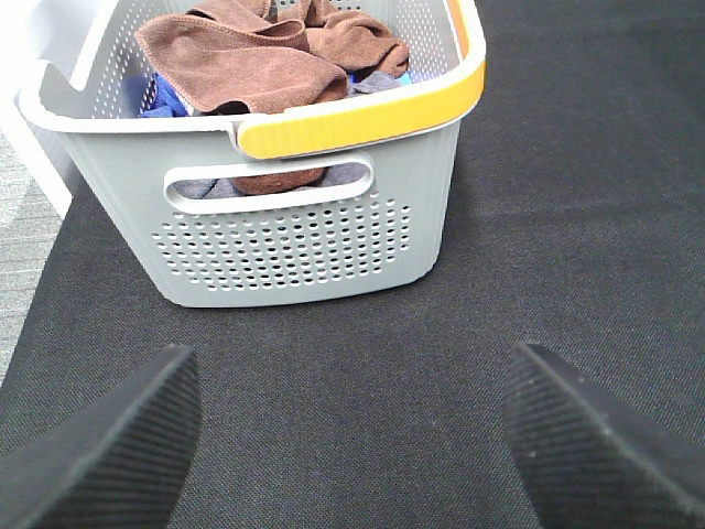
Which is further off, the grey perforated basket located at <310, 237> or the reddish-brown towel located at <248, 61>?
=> the reddish-brown towel
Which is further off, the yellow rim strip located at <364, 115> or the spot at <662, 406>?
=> the spot at <662, 406>
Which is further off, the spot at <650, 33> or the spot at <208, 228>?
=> the spot at <650, 33>
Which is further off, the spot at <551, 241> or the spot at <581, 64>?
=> the spot at <581, 64>
